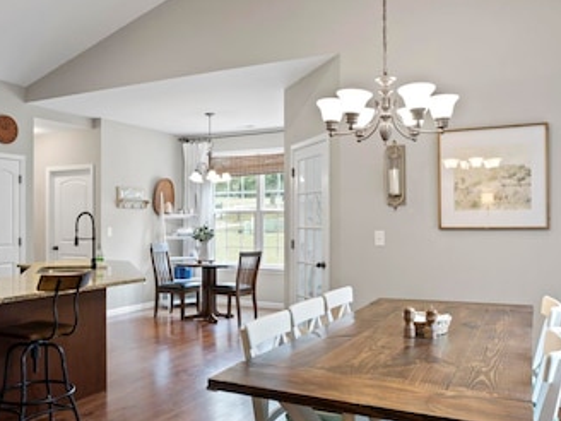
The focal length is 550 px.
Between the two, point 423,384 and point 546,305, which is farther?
point 546,305

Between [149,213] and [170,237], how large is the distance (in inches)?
21.4

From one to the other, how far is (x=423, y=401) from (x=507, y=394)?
268mm

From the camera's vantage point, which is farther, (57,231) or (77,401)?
(57,231)

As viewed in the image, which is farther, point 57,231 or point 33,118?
point 57,231

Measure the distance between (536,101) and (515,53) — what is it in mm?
359

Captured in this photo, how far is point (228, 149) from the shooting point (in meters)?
8.34

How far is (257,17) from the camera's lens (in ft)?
15.6

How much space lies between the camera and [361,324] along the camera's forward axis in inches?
105

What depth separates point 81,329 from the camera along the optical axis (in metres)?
3.89

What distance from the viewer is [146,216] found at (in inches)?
308

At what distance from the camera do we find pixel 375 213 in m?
4.27

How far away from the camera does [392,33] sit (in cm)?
420

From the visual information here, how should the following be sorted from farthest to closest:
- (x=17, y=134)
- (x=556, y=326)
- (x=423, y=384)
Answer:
(x=17, y=134), (x=556, y=326), (x=423, y=384)

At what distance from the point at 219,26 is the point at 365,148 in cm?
179

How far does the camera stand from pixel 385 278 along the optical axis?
166 inches

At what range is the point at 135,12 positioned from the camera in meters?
5.29

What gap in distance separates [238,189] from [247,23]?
3863mm

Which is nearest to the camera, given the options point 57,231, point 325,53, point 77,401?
point 77,401

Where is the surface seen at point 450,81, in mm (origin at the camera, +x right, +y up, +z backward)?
(1206, 921, -4031)

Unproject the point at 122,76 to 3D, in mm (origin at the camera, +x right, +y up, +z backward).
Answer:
(-1592, 1347, -5483)

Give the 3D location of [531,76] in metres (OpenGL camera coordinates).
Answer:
(1.68, 0.90, -3.83)

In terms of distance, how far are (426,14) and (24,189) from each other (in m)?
4.54
